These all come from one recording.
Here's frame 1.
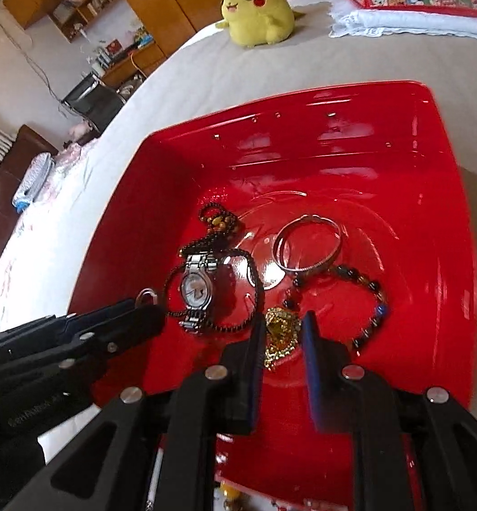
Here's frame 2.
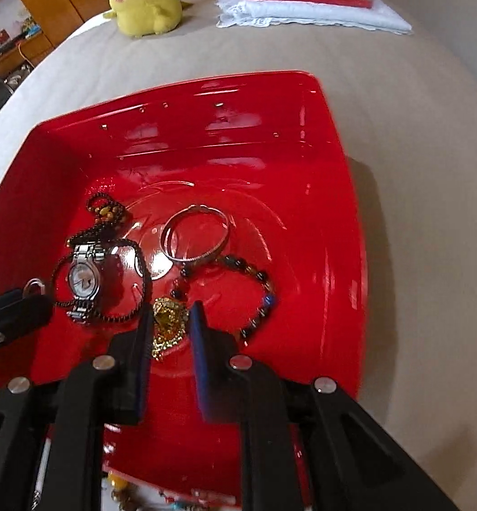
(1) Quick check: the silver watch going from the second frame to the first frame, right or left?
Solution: right
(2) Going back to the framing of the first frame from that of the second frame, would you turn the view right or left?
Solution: left
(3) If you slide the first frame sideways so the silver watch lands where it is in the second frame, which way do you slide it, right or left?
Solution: left
